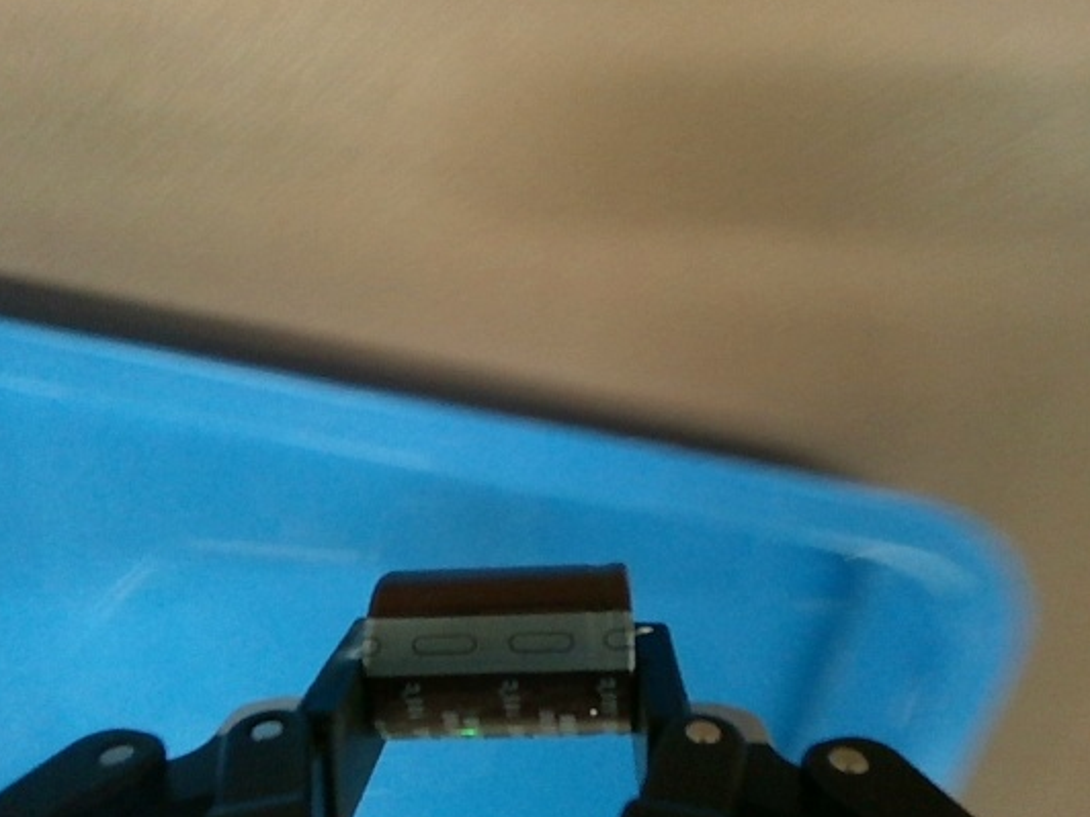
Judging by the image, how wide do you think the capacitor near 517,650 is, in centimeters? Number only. 3
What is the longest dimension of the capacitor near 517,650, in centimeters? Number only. 5
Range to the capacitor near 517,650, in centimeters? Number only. 14
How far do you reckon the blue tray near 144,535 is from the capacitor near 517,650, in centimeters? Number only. 13
